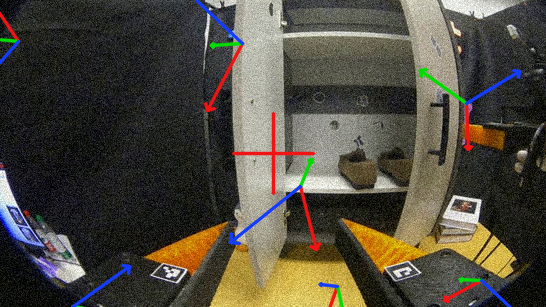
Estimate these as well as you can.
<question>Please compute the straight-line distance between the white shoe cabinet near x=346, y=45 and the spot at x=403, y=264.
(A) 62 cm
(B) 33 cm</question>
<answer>A</answer>
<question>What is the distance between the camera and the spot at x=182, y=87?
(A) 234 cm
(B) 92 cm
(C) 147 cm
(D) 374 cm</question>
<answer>B</answer>
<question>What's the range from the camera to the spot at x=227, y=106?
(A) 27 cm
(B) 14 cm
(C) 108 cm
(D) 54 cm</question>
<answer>C</answer>
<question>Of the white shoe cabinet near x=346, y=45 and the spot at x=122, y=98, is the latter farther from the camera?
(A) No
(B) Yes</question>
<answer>B</answer>
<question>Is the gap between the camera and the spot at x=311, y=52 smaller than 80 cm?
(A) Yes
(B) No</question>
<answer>A</answer>
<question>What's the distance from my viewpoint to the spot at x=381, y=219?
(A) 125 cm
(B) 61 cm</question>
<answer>B</answer>
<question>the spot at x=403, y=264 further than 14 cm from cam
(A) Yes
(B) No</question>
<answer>B</answer>
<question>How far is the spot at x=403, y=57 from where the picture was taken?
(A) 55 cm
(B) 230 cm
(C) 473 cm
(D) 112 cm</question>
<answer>A</answer>
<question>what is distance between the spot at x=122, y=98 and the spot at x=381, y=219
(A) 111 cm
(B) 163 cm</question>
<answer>A</answer>
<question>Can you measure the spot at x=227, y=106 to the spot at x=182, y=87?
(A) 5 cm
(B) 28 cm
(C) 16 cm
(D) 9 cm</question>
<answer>B</answer>
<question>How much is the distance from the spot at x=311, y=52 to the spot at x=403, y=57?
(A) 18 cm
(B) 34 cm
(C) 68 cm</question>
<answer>B</answer>
